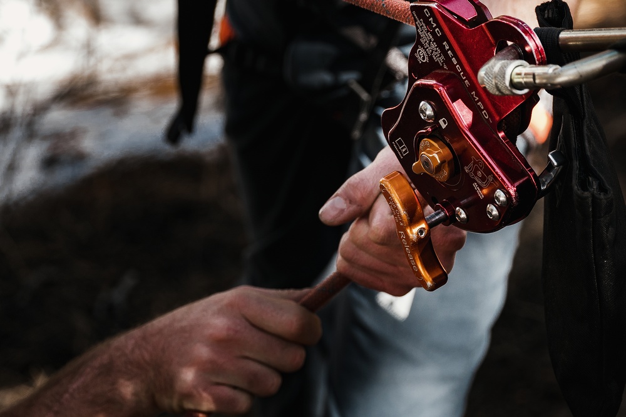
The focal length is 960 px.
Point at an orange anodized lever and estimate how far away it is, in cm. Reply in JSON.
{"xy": [415, 231], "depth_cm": 61.6}
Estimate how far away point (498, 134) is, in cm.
58.0
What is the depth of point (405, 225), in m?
0.617
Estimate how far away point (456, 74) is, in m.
0.587
